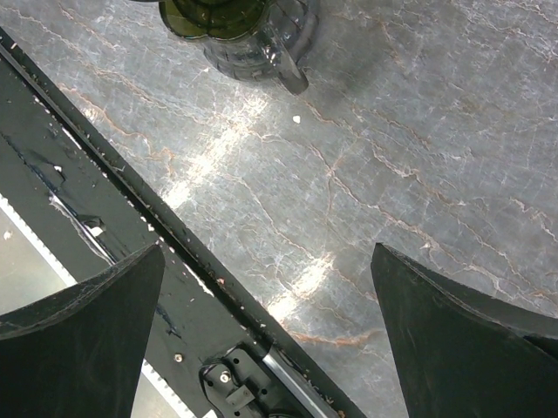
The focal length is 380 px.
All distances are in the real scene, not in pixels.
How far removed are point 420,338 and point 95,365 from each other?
3.36 inches

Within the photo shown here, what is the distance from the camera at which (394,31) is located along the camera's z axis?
12.23 inches

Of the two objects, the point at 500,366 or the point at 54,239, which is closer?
the point at 500,366

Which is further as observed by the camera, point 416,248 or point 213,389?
point 213,389

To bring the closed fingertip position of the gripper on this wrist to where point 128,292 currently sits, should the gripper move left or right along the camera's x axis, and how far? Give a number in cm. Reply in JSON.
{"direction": "left", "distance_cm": 4.0}

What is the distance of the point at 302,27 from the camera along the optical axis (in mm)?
297

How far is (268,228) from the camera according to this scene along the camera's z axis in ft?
1.165

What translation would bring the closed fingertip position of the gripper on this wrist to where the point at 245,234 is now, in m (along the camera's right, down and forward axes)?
(-0.027, 0.007, 0.212)

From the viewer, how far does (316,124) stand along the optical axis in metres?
0.334

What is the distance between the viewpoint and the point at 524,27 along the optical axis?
0.290m

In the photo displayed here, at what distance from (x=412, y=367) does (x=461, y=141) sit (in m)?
0.249

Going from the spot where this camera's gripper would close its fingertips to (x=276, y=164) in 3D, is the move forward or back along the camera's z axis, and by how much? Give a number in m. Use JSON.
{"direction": "forward", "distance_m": 0.196}

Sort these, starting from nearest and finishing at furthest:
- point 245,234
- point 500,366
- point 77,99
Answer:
point 500,366, point 245,234, point 77,99

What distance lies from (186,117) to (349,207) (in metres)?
0.177

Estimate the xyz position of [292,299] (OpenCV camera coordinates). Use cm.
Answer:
(1.3, 8.6, 35.8)

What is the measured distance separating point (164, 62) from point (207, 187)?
128 millimetres

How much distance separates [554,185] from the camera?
29.8 cm

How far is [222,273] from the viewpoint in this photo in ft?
1.233

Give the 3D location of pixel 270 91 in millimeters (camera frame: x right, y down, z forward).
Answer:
(-8, -106, 339)

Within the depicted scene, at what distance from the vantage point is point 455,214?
0.316 meters

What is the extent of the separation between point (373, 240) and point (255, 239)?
0.110 meters

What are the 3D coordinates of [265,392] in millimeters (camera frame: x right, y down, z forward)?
(-14, 181, 369)

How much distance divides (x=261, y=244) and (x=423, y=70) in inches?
8.12

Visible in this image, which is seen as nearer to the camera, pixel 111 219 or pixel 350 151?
pixel 350 151

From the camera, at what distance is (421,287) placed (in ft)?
0.336

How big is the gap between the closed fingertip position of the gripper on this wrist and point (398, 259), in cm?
5.1

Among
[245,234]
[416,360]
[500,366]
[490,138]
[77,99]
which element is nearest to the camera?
[500,366]
